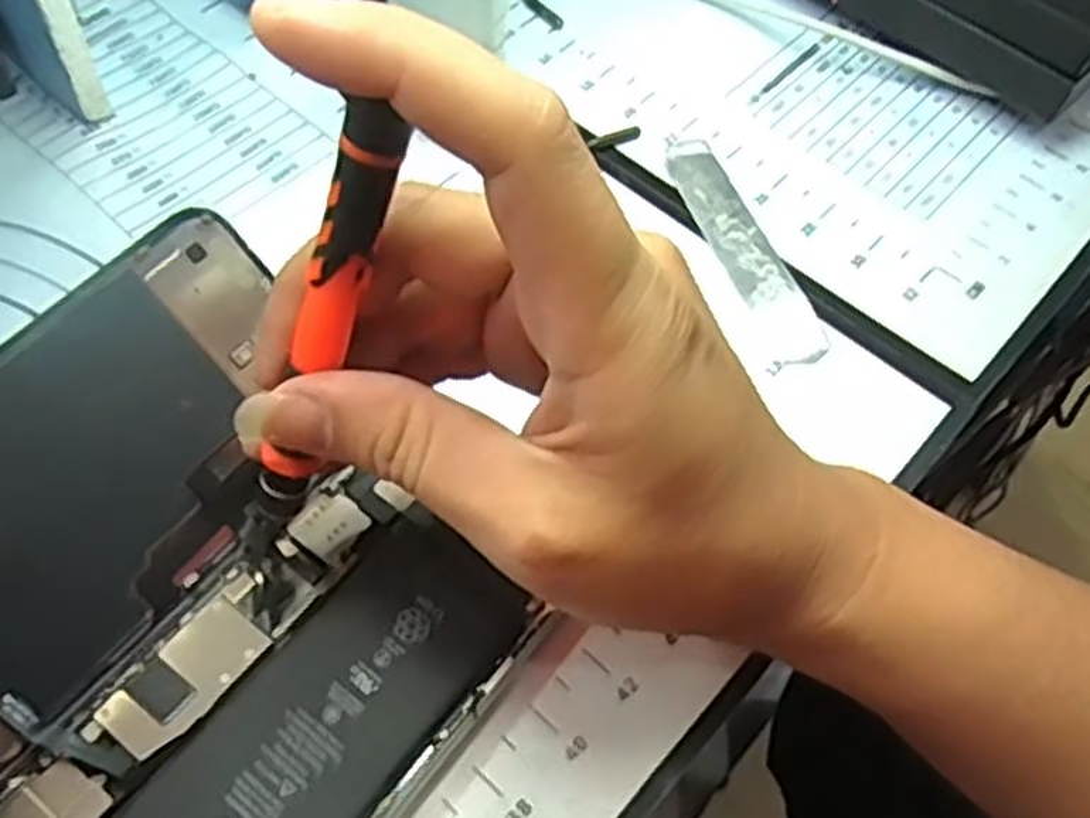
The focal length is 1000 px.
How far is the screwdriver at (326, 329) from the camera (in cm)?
21.6
